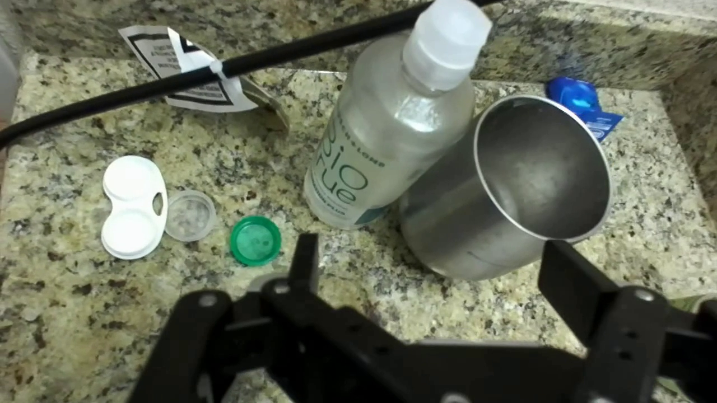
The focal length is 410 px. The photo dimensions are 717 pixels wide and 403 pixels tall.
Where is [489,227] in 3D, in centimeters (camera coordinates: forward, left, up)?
(20.7, -6.6, -1.2)

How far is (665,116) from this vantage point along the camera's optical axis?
43.4 cm

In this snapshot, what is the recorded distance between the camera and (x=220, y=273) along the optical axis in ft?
0.819

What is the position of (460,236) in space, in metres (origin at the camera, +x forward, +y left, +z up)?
(0.226, -0.056, -0.018)

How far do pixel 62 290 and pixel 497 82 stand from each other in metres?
0.371

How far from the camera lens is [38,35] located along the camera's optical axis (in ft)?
0.832

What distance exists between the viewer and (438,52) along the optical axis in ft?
0.478

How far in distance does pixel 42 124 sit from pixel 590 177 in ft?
1.029

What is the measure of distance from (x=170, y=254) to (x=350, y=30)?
0.541 ft

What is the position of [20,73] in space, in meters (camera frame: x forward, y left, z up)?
(0.263, 0.215, 0.083)

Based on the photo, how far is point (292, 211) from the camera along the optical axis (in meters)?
0.277

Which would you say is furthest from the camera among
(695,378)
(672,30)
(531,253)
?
(672,30)

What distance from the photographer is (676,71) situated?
0.413m

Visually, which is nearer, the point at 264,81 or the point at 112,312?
the point at 112,312

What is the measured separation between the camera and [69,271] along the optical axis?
226 mm

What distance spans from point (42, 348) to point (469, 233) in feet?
0.745

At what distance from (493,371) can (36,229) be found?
25.1 cm

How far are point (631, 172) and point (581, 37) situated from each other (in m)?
0.141

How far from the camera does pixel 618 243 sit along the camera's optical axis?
355 millimetres

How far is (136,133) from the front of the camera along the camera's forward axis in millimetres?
266

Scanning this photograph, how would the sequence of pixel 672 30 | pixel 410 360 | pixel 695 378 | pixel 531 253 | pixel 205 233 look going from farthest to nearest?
pixel 672 30
pixel 205 233
pixel 531 253
pixel 695 378
pixel 410 360

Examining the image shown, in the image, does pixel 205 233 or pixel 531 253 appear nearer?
pixel 531 253

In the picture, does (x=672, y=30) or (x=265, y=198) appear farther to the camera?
(x=672, y=30)
